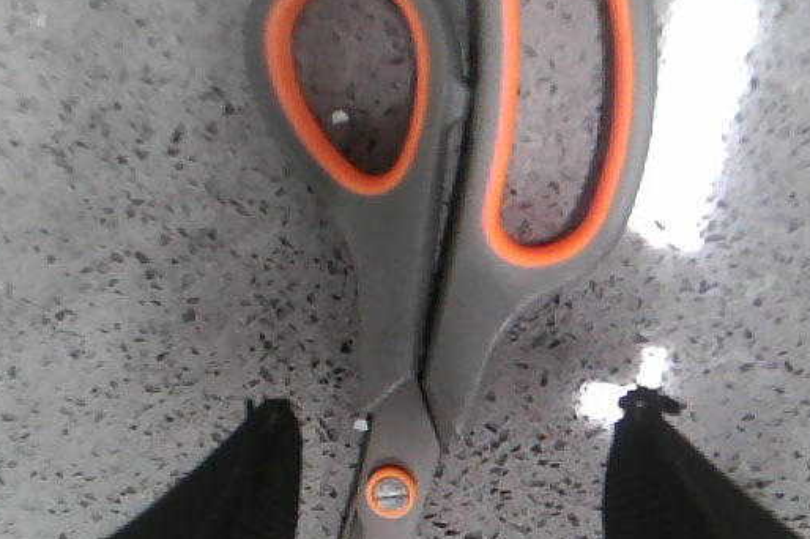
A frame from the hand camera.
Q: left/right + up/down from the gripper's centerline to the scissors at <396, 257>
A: 11mm left and 15mm up.
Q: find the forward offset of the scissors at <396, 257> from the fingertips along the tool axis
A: Roughly 44mm.
